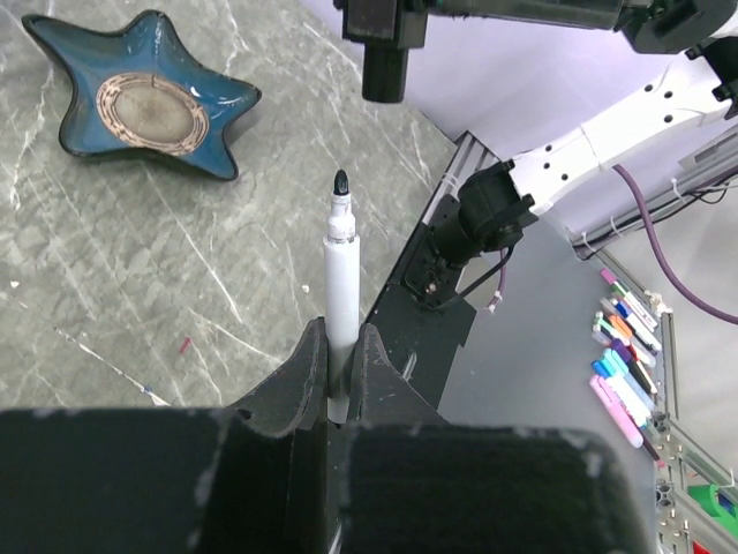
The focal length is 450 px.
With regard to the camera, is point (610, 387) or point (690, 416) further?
point (690, 416)

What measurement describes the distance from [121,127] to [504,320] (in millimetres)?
509

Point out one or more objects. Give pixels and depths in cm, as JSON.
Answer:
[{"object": "white-barrelled pen", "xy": [339, 270], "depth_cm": 11.3}]

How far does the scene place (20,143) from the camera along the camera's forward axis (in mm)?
383

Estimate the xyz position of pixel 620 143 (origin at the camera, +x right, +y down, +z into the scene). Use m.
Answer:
(0.245, -0.132, 0.432)

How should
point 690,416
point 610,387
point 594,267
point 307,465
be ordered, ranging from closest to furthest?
point 307,465 → point 610,387 → point 594,267 → point 690,416

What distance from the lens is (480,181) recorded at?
1.659 feet

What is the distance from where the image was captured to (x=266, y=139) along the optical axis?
0.537m

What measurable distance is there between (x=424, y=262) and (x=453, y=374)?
14.3cm

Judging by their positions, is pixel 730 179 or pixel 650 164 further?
pixel 650 164

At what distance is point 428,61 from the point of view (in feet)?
2.436

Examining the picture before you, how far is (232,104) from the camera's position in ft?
1.616

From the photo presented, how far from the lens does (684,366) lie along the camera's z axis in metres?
0.993

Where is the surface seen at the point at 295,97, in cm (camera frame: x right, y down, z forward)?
(-9.5, -24.2, 59.8)

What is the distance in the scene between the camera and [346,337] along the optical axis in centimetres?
12.2

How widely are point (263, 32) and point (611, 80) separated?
1.675 feet

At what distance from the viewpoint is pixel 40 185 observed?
1.238 feet

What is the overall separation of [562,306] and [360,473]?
0.752 metres
